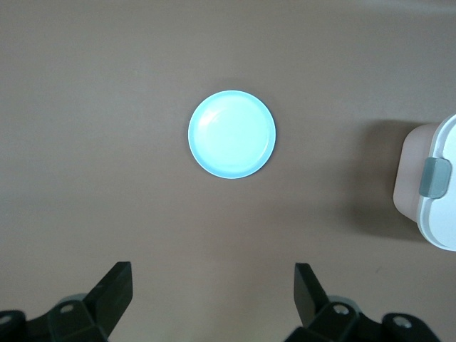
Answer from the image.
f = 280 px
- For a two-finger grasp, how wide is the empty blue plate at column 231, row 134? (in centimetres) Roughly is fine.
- Around 19 centimetres, I'd say.
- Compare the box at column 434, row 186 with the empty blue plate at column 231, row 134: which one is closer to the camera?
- It looks like the box is nearer.
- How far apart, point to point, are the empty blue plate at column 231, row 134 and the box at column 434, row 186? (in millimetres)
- 376 millimetres
